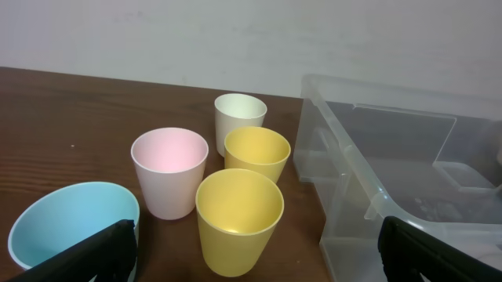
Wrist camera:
Question: If the blue cup located at column 84, row 207 were knocked straight sideways toward the closer of the photo's left and right edges, which edge would it head for, left or right?
Answer: left

Question: Looking at a see-through print of this image from behind, is the white cup located at column 241, row 109 to the right or left of the blue cup located at column 84, row 207?
Answer: left

Question: If objects were handed over in order from the top of the image to the bottom, which of the blue cup located at column 84, row 207 or the pink cup located at column 169, row 150 would be handed over first?
Answer: the pink cup

Question: With view-space z negative in front of the camera, would the blue cup located at column 84, row 207 or the white cup located at column 241, row 109 have a z of smaller magnitude? Answer the blue cup located at column 84, row 207 or the white cup located at column 241, row 109.
Answer: the blue cup

